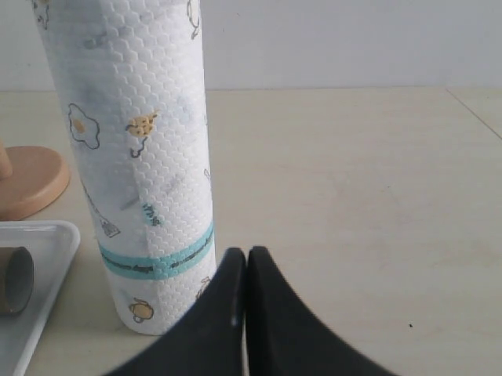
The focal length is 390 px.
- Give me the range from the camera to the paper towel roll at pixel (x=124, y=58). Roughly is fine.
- 179 millimeters
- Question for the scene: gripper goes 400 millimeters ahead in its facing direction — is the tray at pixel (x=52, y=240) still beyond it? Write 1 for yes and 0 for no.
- 0
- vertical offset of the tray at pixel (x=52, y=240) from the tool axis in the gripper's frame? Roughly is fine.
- 118 millimeters down
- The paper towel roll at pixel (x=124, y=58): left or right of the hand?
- Left
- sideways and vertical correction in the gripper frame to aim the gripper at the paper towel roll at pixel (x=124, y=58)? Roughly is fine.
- 56 millimeters left, 58 millimeters up
